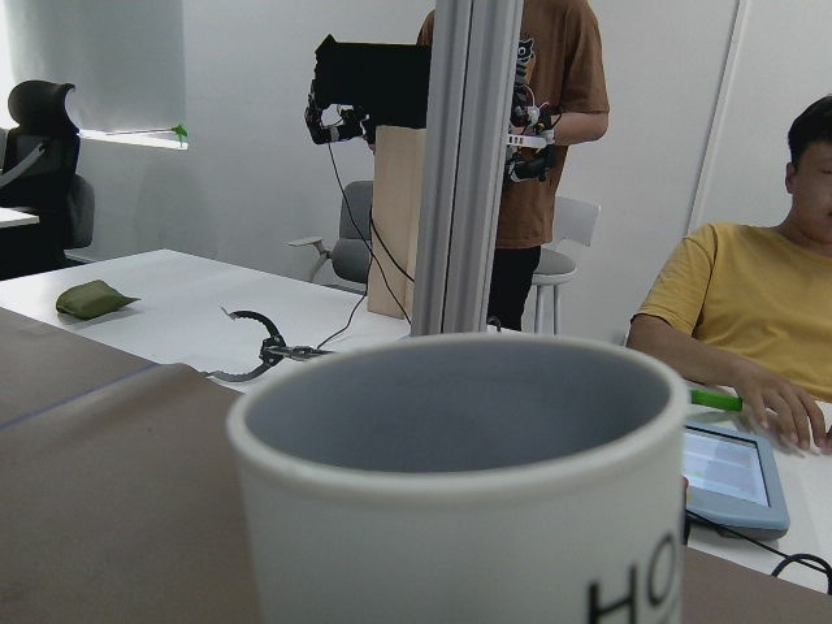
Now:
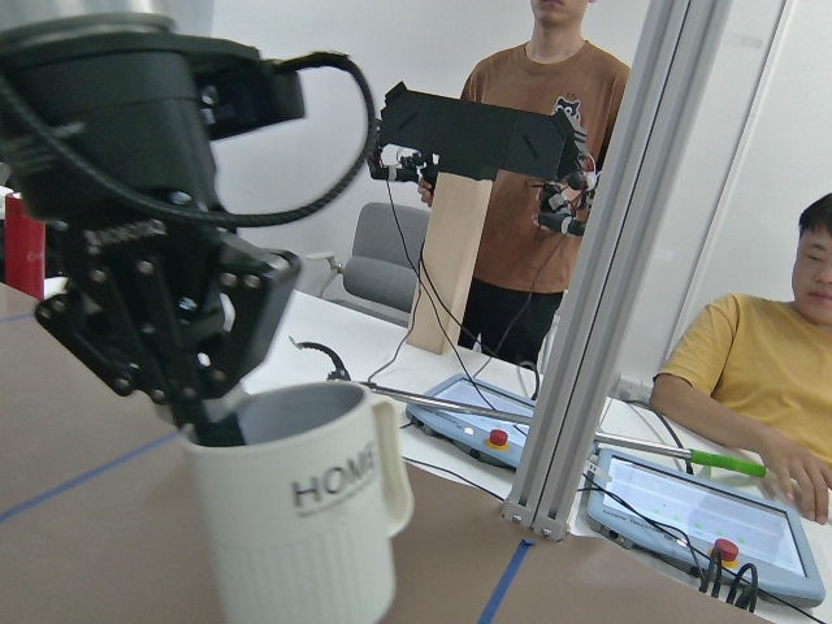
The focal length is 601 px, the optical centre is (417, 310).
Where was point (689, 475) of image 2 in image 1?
hidden
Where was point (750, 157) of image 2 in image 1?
[738, 87]
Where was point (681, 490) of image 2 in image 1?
hidden
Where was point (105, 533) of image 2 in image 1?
out of view
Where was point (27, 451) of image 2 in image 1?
out of view
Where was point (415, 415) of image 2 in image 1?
hidden
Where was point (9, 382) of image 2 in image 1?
out of view
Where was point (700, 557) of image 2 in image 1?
hidden
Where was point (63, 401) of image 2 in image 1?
out of view
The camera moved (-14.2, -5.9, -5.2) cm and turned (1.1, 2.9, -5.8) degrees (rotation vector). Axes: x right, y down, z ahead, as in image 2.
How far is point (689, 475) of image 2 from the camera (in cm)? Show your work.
Same point in image 1: hidden, so can't triangulate
Depth by eye ≈ 90.0 cm
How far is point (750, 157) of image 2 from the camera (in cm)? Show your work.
Same point in image 1: (738, 87)
Lens distortion: small
With the camera's turn undone = (738, 87) rotated by (-1.1, -2.9, 5.8) degrees = (717, 136)
Shift in x = 717 − 750 = -33 px
Pixels from centre = 717 − 417 = 300 px
Depth = (focal length × move right − pixels from centre × move ahead) / shift = (601 × (-14.2) − 300 × (-5.2)) / (-33) = (-8534.2 − (-1560)) / (-33) = -6974.2 / (-33) = 211.3 cm
